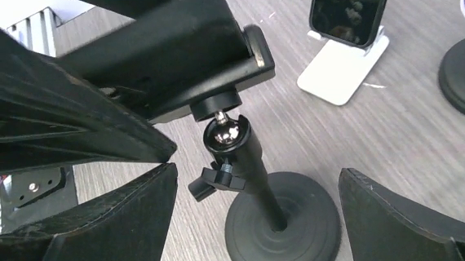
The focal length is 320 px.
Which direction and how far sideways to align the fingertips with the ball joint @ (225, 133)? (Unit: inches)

Left: 0.7 inches

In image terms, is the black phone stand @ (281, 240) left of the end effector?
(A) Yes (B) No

B

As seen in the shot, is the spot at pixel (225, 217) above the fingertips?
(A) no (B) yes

A

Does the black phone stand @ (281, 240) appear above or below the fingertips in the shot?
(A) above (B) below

B

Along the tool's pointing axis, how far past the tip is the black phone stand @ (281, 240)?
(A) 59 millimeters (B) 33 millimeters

B

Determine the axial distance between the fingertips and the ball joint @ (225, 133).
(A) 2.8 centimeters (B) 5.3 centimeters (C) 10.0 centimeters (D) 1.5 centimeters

A

